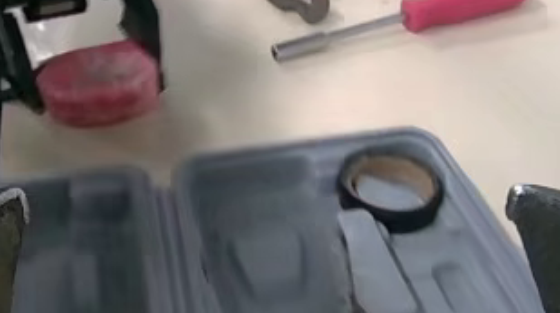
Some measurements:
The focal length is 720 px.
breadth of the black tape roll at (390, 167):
4.2cm
